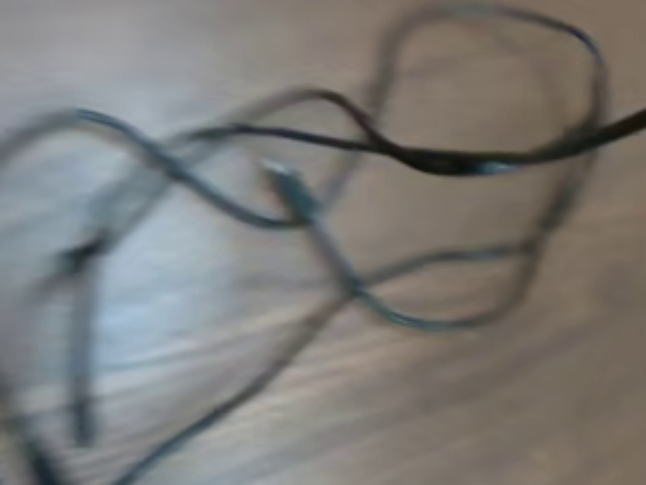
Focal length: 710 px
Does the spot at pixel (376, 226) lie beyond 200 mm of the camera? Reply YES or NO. YES.
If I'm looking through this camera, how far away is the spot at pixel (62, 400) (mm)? 354
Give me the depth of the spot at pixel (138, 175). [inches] 15.0
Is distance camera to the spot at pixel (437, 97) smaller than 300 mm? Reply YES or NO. NO.
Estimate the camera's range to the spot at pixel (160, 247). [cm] 37.9
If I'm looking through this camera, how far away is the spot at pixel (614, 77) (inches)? 19.7
